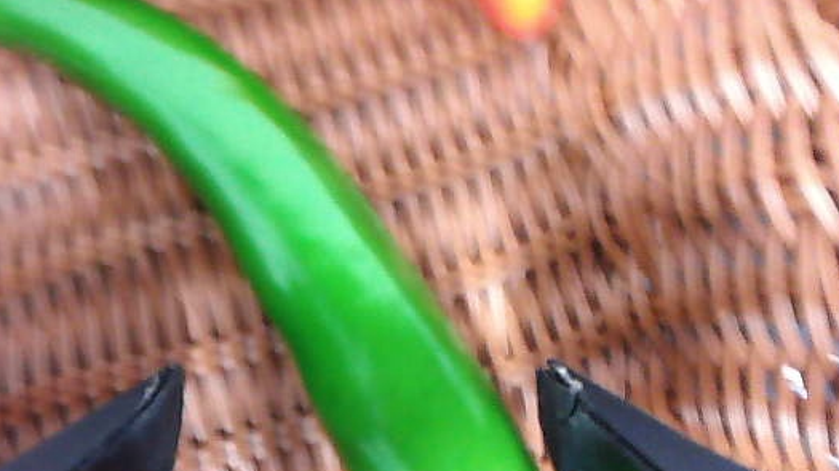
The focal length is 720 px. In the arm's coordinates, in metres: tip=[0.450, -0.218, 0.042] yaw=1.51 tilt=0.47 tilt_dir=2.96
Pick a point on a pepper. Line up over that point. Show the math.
Pepper: pixel (322, 257)
Where the gripper would land: (363, 386)
Gap right in the picture ≈ -0.007 m
Gap up in the picture ≈ 0.023 m
Picture right, in the arm's axes = (cos(yaw), sin(yaw)) = (cos(1.51), sin(1.51)) = (0.061, 0.998)
Picture up, in the arm's axes = (-sin(yaw), cos(yaw)) = (-0.998, 0.061)
Move = gap right × picture right + gap up × picture up = -0.007 × (0.061, 0.998) + 0.023 × (-0.998, 0.061) = (-0.023, -0.006) m
Goal = tip + move = (0.450, -0.218) + (-0.023, -0.006) = (0.427, -0.224) m
Distance to move = √((-0.023)² + (-0.006)²) = 0.024 m
Lined up to begin with (within 0.02 m)? 0.024 ≥ 0.02, so no
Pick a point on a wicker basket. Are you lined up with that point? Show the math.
Wicker basket: pixel (671, 176)
Where the gripper would land: (363, 386)
Gap right in the picture ≈ 0.055 m
Gap up in the picture ≈ 0.037 m
Picture right, in the arm's axes = (cos(yaw), sin(yaw)) = (cos(1.51), sin(1.51)) = (0.061, 0.998)
Picture up, in the arm's axes = (-sin(yaw), cos(yaw)) = (-0.998, 0.061)
Move = gap right × picture right + gap up × picture up = 0.055 × (0.061, 0.998) + 0.037 × (-0.998, 0.061) = (-0.034, 0.057) m
Goal = tip + move = (0.450, -0.218) + (-0.034, 0.057) = (0.416, -0.161) m
Distance to move = √((-0.034)² + 0.057²) = 0.066 m
Lined up (within 0.02 m)? 0.066 ≥ 0.02, so no
